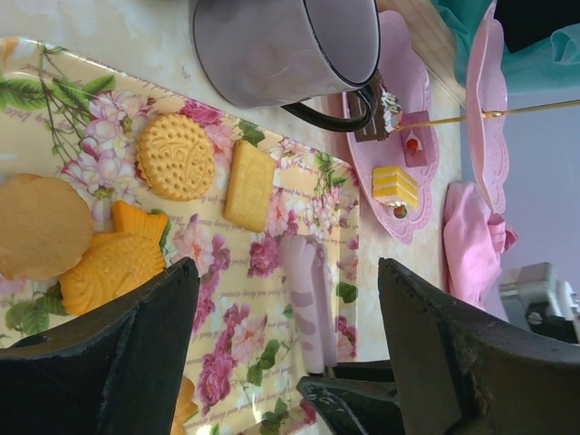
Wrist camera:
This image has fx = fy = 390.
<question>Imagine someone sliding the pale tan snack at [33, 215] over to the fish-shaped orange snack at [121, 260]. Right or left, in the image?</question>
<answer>right</answer>
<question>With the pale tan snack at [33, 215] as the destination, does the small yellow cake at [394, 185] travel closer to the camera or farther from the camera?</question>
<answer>closer</answer>
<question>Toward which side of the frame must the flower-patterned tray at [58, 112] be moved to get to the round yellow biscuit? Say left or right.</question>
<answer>right</answer>
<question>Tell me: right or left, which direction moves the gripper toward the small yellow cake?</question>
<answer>right</answer>
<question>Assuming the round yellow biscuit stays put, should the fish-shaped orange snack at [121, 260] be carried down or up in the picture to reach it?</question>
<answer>up</answer>
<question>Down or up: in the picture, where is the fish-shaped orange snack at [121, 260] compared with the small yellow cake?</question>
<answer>down</answer>
